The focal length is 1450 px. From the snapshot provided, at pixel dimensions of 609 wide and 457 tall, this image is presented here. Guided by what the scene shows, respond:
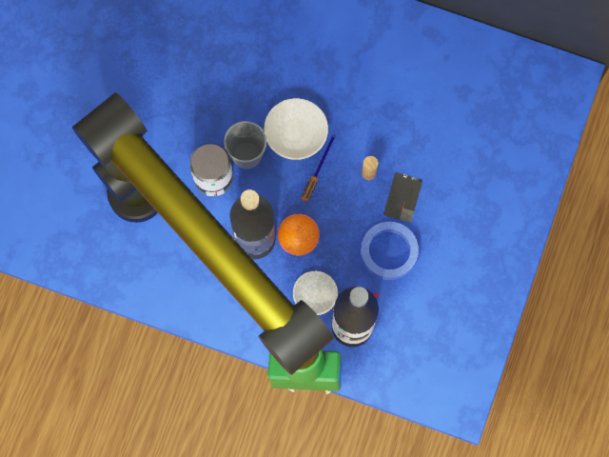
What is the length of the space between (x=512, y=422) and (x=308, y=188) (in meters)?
0.858

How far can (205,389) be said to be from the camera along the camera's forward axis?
323.9cm

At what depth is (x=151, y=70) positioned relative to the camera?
276.8 centimetres

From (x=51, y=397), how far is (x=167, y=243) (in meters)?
0.715

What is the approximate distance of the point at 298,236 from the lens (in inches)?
103.32

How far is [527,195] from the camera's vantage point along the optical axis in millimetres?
2715

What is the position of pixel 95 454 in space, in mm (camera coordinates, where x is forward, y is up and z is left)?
(3205, -498, 460)

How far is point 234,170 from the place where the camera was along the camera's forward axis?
272.4cm

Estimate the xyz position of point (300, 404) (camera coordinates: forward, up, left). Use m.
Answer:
(3.233, -0.390, 0.010)

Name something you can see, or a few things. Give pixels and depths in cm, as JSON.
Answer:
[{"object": "bowl", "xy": [296, 129], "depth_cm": 273.9}, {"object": "bottle", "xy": [253, 224], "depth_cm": 247.6}]

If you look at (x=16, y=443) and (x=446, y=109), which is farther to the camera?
(x=16, y=443)

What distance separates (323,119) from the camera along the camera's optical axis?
8.911 feet

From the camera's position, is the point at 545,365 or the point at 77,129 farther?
the point at 545,365

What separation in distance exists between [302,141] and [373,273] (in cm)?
28.7

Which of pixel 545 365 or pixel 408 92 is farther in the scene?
pixel 545 365

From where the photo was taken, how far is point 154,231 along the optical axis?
2696 mm

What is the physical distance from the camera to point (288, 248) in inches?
103.87

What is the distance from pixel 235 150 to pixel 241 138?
0.029 meters
